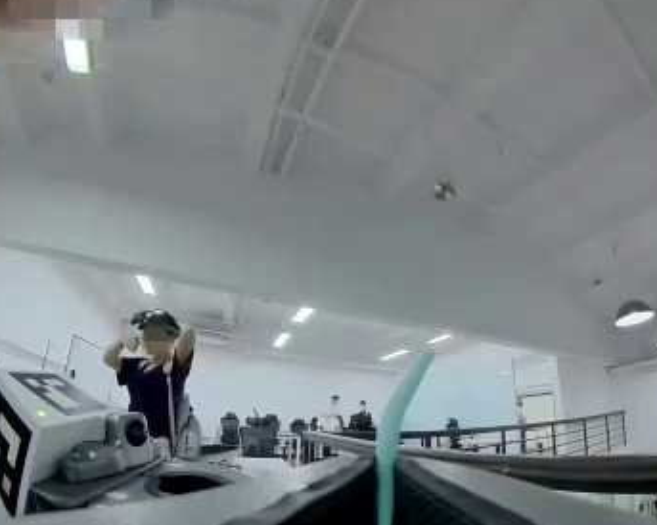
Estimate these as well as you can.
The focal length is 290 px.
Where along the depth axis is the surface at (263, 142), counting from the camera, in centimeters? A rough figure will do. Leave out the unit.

285

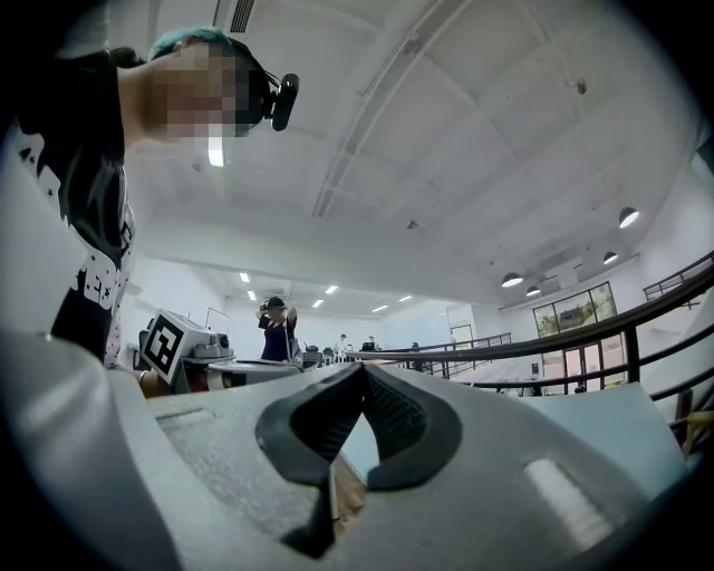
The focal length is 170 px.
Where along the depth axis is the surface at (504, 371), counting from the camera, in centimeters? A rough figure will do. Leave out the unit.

421

